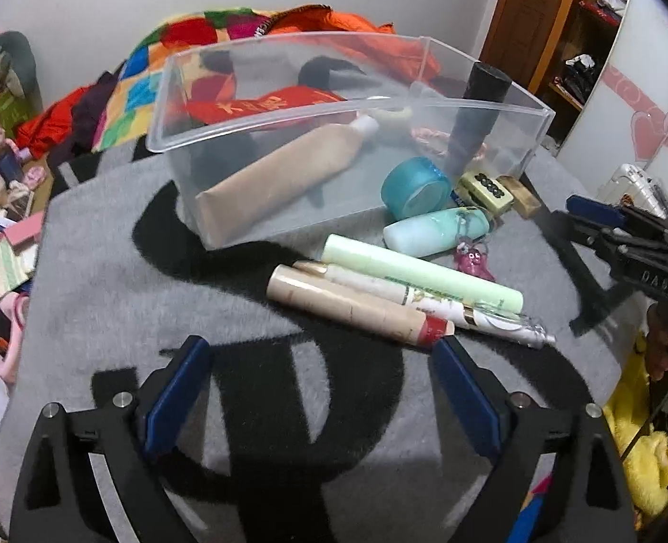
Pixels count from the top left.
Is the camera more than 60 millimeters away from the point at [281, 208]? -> Yes
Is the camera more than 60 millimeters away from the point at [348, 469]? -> Yes
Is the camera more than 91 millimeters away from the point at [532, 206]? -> Yes
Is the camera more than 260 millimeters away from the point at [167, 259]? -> No
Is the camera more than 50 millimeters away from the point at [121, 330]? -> Yes
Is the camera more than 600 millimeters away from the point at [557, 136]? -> Yes
